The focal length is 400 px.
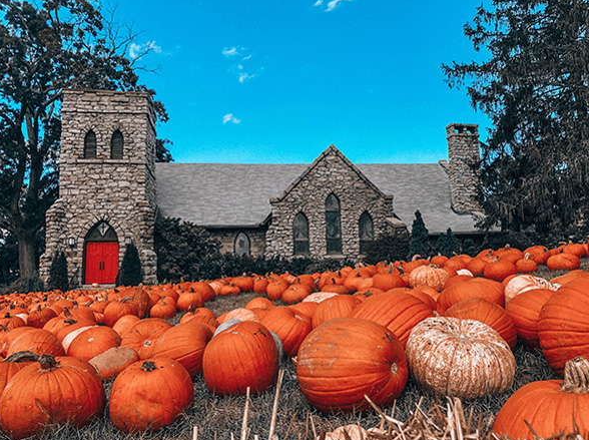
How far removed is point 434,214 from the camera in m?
22.9

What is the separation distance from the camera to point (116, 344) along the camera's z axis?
15.4 feet

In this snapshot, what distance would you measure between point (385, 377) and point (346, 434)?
1538mm

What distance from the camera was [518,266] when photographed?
836 cm

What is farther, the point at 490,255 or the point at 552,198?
the point at 552,198

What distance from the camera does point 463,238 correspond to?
21342 mm

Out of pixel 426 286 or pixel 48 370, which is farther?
pixel 426 286

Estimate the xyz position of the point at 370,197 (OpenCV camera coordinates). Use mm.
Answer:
(3838, -1115, 20407)

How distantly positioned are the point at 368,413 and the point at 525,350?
2.08m

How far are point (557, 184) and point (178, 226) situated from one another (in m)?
16.4

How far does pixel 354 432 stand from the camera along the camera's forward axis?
5.92 ft

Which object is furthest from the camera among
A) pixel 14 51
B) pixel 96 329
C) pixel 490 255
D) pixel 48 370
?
pixel 14 51

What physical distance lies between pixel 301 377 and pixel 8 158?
93.1 ft

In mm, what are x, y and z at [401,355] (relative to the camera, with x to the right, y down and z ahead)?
(790, 1002, 2975)

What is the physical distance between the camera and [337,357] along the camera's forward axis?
279cm

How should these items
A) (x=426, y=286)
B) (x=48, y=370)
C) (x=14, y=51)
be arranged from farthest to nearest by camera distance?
(x=14, y=51)
(x=426, y=286)
(x=48, y=370)

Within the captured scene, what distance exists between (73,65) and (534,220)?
27.1 metres

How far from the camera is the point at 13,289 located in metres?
18.4

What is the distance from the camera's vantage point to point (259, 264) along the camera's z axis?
52.3 feet

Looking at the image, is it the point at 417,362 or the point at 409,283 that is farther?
the point at 409,283

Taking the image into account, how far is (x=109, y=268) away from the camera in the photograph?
18.6 m

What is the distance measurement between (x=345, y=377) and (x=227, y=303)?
7186 millimetres

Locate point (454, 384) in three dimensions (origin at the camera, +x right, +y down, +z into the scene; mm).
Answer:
(1142, 1174, 2867)
